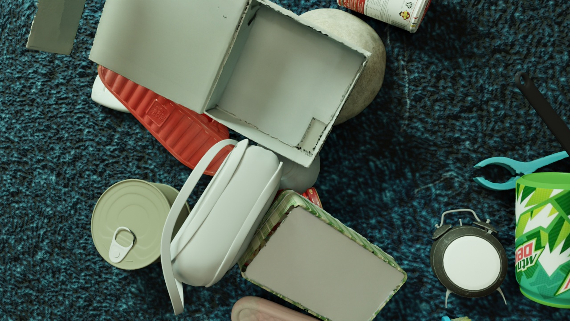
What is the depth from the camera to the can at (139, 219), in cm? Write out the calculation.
Edge pixels: (134, 179), (134, 269)
Real size across the view ~ 13.6 cm
Size in the image = 269 - 179 = 90 px
Focal length ~ 410 px
Distance from the camera = focal length * real size / size in the image = 410 * 13.6 / 90 = 62.0 cm
